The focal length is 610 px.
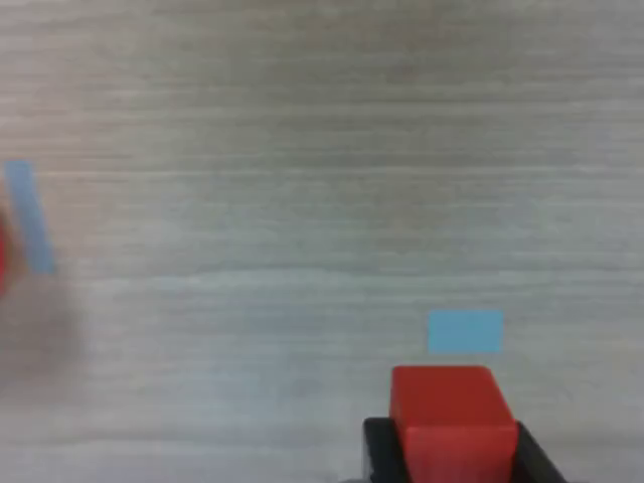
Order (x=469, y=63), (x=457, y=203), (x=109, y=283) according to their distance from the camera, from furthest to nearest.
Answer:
(x=109, y=283) → (x=457, y=203) → (x=469, y=63)

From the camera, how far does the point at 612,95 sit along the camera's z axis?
19.4 centimetres

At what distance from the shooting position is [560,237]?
216mm

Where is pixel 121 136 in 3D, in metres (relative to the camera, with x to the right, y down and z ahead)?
(-0.068, -0.036, 0.209)

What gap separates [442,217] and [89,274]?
13.3 cm

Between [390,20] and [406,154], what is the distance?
0.140ft

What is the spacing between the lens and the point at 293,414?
10.14 inches

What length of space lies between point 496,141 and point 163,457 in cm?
19.3

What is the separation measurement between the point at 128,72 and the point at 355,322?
0.12m

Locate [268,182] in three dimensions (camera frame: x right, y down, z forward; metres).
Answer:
(-0.018, -0.021, 0.214)

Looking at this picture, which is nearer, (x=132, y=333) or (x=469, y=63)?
(x=469, y=63)

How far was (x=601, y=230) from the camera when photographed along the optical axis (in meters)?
0.21

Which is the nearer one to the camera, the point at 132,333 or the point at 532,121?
the point at 532,121

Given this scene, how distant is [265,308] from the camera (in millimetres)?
236

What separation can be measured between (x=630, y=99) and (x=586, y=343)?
9.2 centimetres

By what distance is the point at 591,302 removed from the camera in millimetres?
227

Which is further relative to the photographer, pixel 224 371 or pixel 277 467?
pixel 277 467

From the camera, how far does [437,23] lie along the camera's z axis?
7.37 inches

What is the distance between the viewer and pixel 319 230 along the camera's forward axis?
0.22m

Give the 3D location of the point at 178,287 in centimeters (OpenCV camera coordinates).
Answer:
(-5.4, 1.7, 23.4)

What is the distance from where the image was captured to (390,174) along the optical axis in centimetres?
21.0

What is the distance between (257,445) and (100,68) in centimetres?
16.4

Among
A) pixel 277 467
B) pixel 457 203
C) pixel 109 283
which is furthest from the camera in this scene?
pixel 277 467
